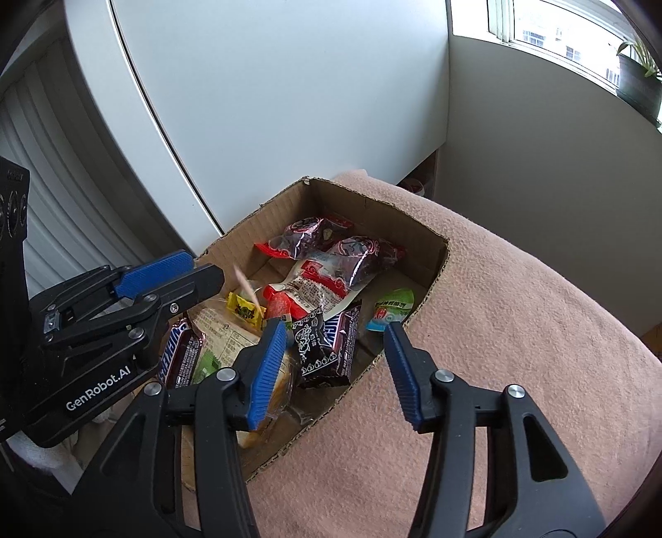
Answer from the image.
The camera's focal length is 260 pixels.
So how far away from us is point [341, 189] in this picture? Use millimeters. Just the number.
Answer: 231
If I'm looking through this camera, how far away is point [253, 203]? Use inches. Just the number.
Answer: 11
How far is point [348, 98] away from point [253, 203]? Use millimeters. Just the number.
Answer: 194
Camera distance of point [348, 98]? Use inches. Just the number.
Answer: 12
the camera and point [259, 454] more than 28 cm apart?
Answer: no
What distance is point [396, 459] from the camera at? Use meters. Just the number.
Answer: 0.14
